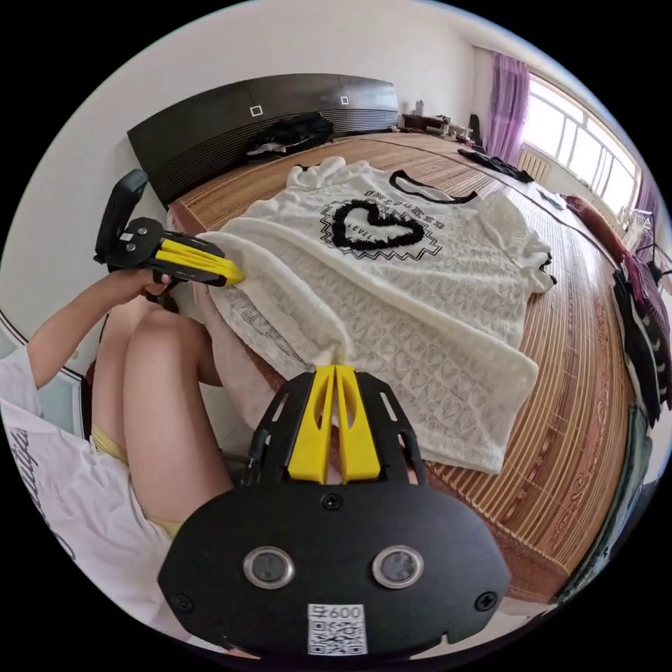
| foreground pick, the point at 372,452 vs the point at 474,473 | the point at 372,452 |
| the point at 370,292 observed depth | 0.26 m |
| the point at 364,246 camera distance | 0.31 m |
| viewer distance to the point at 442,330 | 0.23 m |
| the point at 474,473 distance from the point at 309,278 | 0.34 m |
